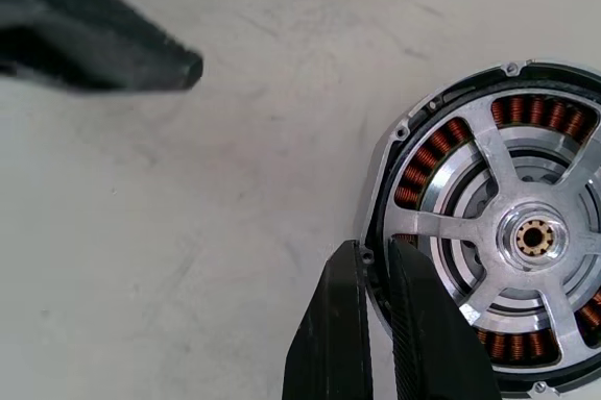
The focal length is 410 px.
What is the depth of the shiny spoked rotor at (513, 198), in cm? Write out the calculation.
Actual size ≈ 8.5 cm
Edges: (513, 63), (513, 392)
Apparent size = 392 − 63 = 329 px
Distance = focal length × actual size / apparent size = 410 × 8.5 / 329 = 10.6 cm
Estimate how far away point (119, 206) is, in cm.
12.0
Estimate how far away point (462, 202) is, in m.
0.11
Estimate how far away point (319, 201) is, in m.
0.13
